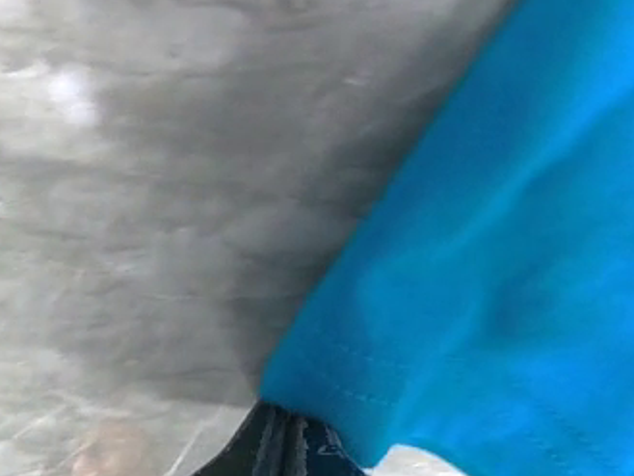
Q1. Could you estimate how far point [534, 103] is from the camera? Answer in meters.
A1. Approx. 0.095 m.

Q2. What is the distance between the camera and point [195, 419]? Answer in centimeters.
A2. Approx. 14.7 cm.

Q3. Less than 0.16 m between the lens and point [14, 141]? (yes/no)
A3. Yes.

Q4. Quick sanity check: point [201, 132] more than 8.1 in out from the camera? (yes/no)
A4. No.

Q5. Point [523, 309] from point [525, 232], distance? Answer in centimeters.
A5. Approx. 1.6 cm.

